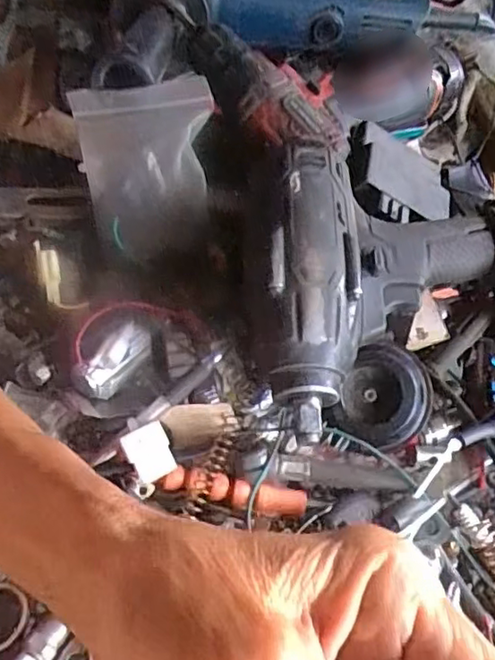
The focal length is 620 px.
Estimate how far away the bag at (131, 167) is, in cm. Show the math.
Endpoints: (140, 87), (140, 261)
Physical size: about 11.8 cm
Size in pixels = 261 - 87 = 174 px
Distance = focal length * physical size / size in pixels = 620 * 11.8 / 174 = 42.0 cm
